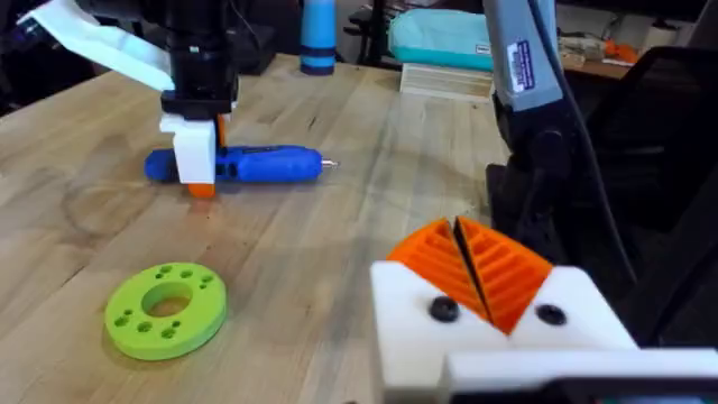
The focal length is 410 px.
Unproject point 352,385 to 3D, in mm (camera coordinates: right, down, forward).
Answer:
(-2, 132, 301)

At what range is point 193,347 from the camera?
0.307m

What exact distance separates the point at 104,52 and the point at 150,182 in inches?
6.16

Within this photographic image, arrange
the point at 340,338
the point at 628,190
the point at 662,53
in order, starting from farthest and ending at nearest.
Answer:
the point at 628,190 → the point at 662,53 → the point at 340,338

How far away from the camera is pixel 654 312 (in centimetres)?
23.8

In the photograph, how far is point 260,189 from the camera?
1.633 feet

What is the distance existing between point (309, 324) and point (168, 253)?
0.160m

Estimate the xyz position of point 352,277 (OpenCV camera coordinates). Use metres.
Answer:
(-0.003, 0.068, 0.390)

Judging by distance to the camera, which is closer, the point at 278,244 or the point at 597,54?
the point at 278,244

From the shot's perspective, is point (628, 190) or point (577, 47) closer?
point (628, 190)

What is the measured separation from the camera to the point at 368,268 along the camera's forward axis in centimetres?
40.2

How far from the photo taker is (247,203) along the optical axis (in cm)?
47.0

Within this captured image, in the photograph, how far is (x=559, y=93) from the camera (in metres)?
0.381

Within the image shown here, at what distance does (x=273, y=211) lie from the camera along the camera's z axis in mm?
462

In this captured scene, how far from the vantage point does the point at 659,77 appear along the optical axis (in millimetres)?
1163

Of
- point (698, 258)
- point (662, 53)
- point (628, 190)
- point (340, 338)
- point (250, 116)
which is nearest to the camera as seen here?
point (698, 258)

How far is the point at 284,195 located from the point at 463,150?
29.8 centimetres

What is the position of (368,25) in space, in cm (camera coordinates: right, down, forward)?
(5.6, -80.4, 181.8)

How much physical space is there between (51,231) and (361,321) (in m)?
0.321

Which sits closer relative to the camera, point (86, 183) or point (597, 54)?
point (86, 183)

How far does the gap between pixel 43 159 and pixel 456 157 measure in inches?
21.57

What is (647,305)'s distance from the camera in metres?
0.241

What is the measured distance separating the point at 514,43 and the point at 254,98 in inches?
19.11
